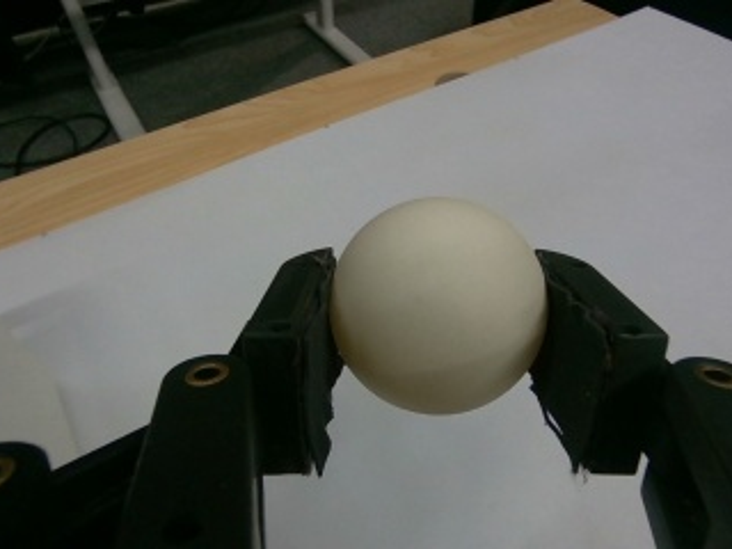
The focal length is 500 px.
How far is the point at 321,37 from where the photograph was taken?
1.782m

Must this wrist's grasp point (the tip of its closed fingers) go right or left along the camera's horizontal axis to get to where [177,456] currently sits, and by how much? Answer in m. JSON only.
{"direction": "left", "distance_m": 0.036}

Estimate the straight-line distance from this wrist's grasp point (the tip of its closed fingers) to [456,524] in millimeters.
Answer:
130

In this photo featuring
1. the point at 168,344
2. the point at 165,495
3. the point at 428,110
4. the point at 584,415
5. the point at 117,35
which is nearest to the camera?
the point at 165,495

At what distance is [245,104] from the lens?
1.416 feet

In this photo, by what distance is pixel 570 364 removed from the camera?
0.077m

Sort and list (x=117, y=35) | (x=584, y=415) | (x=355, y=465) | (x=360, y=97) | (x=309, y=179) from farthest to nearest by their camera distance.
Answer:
1. (x=117, y=35)
2. (x=360, y=97)
3. (x=309, y=179)
4. (x=355, y=465)
5. (x=584, y=415)

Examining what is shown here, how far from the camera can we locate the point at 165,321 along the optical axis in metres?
0.265

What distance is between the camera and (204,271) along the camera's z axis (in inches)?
11.29

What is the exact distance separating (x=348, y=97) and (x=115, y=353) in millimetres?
293

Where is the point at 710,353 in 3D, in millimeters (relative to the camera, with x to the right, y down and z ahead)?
(179, 41, 249)

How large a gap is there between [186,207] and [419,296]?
0.922ft

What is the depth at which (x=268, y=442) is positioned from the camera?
0.078 m

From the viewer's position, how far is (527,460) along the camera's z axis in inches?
8.52

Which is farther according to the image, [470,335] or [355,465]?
[355,465]

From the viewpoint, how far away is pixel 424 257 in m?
0.074

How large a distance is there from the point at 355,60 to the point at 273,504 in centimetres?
164.0

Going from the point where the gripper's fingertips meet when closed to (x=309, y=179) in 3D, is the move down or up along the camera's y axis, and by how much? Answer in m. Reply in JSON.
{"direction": "up", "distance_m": 0.072}

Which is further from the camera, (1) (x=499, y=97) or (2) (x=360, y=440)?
(1) (x=499, y=97)

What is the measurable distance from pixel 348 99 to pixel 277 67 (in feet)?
4.542

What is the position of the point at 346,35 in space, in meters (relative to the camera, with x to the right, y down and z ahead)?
(-0.070, -0.874, 1.816)

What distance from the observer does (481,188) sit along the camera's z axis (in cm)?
33.1

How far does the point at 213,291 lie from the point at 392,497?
0.474 ft

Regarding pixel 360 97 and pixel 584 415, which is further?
pixel 360 97

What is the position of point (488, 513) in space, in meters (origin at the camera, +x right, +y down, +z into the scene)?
(0.051, 0.099, 0.203)

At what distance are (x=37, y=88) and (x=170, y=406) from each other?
1.953 meters

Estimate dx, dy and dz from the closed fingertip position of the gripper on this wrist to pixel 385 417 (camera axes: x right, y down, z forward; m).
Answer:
(-0.005, 0.059, 0.117)
